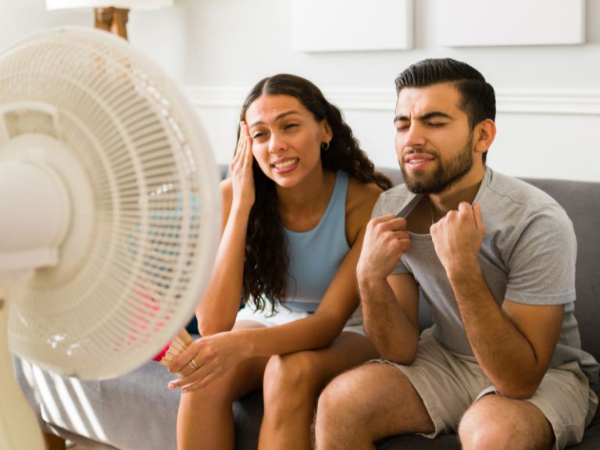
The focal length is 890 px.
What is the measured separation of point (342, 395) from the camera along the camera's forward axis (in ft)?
5.62

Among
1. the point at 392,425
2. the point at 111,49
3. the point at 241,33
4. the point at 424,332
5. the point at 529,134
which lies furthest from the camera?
the point at 241,33

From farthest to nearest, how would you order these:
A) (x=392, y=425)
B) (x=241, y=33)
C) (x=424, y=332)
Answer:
(x=241, y=33), (x=424, y=332), (x=392, y=425)

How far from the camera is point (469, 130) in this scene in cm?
179

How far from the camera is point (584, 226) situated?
6.73 feet

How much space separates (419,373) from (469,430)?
10.0 inches

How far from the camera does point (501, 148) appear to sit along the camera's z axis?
2.57 metres

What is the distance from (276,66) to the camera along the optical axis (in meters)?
3.10

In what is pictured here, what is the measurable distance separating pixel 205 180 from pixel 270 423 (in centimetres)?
106

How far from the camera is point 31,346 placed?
100 centimetres

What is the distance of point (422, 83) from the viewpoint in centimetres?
180

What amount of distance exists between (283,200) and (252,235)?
122 millimetres

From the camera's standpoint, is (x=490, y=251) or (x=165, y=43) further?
(x=165, y=43)

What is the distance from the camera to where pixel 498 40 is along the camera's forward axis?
2481 mm

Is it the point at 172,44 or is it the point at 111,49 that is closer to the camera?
the point at 111,49

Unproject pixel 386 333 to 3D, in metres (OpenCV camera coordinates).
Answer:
(0.18, 0.22, 1.81)

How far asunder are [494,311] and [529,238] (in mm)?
179

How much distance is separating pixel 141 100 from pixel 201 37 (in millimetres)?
2525

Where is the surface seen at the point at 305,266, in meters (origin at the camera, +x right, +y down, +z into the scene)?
(0.01, 0.10, 2.13)

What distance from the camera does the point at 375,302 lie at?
5.87 ft

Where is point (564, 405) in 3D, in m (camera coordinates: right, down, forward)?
(0.49, 0.34, 1.65)

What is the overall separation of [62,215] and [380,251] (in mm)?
948

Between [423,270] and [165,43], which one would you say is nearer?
[423,270]
